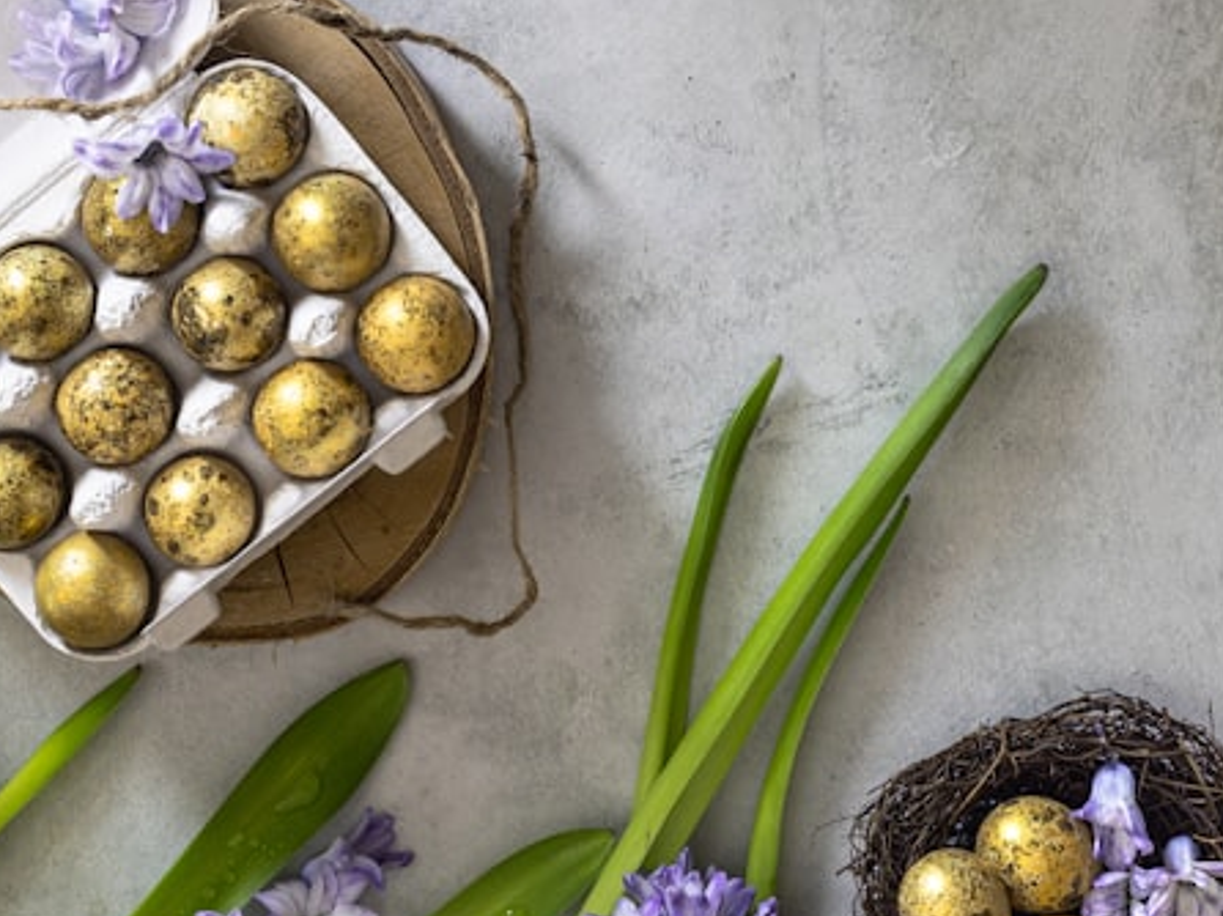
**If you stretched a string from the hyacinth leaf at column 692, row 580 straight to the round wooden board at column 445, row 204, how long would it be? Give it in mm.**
I get 102 mm.

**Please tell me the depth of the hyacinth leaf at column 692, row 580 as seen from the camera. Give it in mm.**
Around 649 mm.

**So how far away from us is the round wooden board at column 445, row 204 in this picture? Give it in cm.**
Looks like 64.2 cm.

